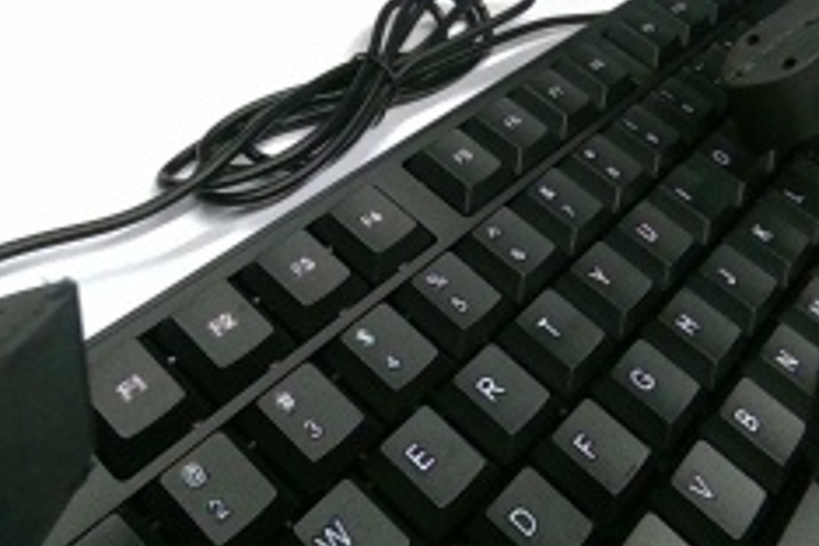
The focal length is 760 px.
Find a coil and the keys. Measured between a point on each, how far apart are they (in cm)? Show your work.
Coil: pixel (376, 89), depth ≈ 19.5 cm
Keys: pixel (481, 421), depth ≈ 13.2 cm
Gap across the image ≈ 7.4 cm
Depth gap = 19.5 - 13.2 = 6.3 cm
Distance = sqrt(gap across the image^2 + depth gap^2) = sqrt(7.4^2 + 6.3^2) = 9.7 cm
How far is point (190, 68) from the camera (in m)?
0.21
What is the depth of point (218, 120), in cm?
19.5
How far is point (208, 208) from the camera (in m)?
0.17
